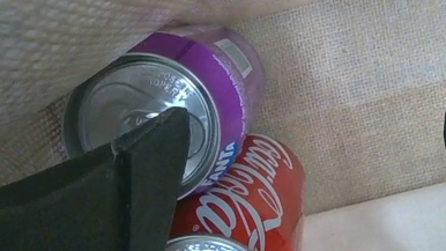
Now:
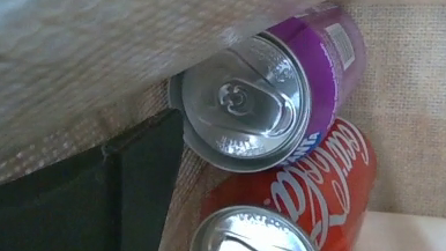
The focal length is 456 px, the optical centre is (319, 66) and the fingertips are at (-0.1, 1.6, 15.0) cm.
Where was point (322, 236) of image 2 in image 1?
[261, 243]
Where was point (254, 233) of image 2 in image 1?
out of view
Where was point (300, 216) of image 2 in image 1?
[234, 230]
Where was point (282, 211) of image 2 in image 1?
[213, 231]
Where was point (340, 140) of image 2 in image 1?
[258, 153]
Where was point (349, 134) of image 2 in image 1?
[267, 146]
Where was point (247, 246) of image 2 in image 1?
out of view
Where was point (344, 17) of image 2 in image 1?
[233, 35]
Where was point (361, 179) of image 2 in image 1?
[289, 184]
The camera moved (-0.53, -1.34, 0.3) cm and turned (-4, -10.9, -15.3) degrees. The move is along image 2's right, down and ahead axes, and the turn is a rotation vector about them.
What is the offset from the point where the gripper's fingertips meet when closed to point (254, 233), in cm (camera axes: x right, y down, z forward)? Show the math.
Match in image 1: out of view, so can't triangulate
Estimated depth ≈ 16.8 cm
Right of the camera = (x − centre x) × depth ÷ focal length = (254 − 319) × 16.8 ÷ 456 = -2.4 cm
Down from the camera = (y − centre y) × depth ÷ focal length = (233 − 66) × 16.8 ÷ 456 = 6.2 cm
From the fingertips = (right, down, depth) − fingertips = (-2.4, 6.2, 16.8) − (-0.1, 1.6, 15.0) = (-2.3, 4.6, 1.8) cm
Between the fingers? no
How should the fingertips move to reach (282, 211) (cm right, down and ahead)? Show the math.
Match in image 1: (213, 231)
Lens distortion: small
With the camera's turn undone = (213, 231) rotated by (4, 10.9, 15.3) degrees = (269, 171)
Disparity in y = 171 − 211 = -40 px
Pixels from centre = 171 − 66 = 105 px
Depth = (focal length × move down − pixels from centre × move ahead) ÷ disparity = (456 × (-1.34) − 105 × 0.3) ÷ (-40) = (-611.04 − 31.5) ÷ (-40) = -642.54 ÷ (-40) = 16.1 cm
Right of the camera = (x − centre x) × depth ÷ focal length = (282 − 319) × 16.1 ÷ 456 = -1.3 cm
Down from the camera = (y − centre y) × depth ÷ focal length = (211 − 66) × 16.1 ÷ 456 = 5.1 cm
From the fingertips = (right, down, depth) − fingertips = (-1.3, 5.1, 16.1) − (-0.1, 1.6, 15.0) = (-1.2, 3.5, 1.1) cm
Between the fingers? no
